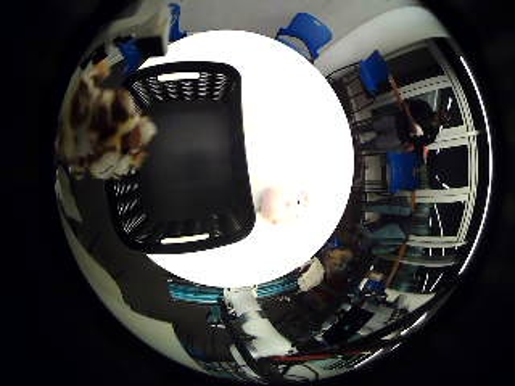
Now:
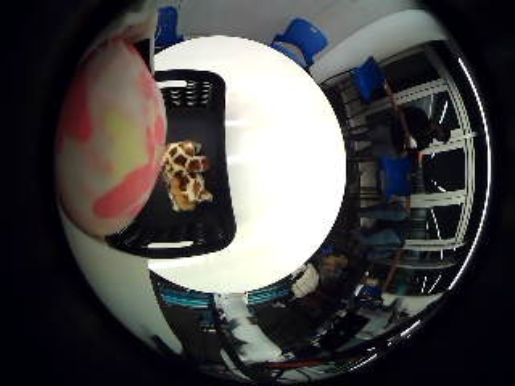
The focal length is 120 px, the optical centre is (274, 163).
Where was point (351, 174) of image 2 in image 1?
[357, 168]
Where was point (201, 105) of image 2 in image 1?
[214, 97]
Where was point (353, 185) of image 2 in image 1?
[358, 179]
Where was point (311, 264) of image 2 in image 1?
[317, 258]
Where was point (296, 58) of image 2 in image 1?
[302, 52]
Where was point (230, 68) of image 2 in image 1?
[238, 62]
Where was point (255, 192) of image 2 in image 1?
[267, 184]
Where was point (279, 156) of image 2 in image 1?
[290, 149]
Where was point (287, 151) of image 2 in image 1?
[298, 144]
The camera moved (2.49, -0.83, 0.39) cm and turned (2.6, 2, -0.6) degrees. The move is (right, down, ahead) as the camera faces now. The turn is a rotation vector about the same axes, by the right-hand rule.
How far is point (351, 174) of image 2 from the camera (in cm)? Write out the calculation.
Same point in image 1: (357, 168)
Lens distortion: too large to triangulate
Depth: about 207.5 cm
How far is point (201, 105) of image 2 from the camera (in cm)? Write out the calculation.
Same point in image 1: (214, 97)
Lens distortion: too large to triangulate
Depth: about 28.6 cm
